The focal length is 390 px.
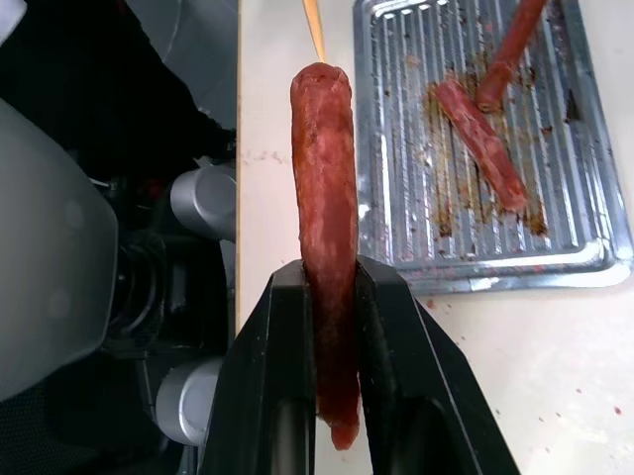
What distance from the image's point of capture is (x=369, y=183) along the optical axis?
0.812 ft

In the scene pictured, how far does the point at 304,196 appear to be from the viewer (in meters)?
0.09

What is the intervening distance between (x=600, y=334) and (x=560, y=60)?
0.16 m

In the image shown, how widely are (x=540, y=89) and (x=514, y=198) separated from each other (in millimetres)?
73

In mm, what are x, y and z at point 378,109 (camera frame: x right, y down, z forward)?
(44, -85, 261)

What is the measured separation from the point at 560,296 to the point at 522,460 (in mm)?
88

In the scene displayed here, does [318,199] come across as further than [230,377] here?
Yes

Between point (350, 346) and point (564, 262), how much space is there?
0.18 meters

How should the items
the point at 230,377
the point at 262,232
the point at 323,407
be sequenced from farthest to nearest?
the point at 262,232, the point at 323,407, the point at 230,377

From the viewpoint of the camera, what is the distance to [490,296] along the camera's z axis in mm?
224

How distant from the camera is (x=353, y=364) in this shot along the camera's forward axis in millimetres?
84

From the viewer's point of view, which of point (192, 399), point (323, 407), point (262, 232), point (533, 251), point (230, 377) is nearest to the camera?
point (230, 377)

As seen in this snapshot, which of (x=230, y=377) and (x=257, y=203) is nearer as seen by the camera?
(x=230, y=377)

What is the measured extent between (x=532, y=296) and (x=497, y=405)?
62 mm

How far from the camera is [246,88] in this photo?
12.56 inches

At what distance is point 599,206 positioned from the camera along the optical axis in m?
0.21

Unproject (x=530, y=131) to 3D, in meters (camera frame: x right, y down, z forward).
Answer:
(0.126, -0.061, 0.226)

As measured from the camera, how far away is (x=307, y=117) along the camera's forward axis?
3.64 inches

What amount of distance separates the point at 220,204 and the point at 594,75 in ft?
1.19

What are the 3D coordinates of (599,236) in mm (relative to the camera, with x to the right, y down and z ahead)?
(150, 0, 203)

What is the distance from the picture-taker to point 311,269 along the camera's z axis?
0.09 m

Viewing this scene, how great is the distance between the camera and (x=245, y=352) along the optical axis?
0.07m

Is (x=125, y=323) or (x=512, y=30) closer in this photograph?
(x=512, y=30)
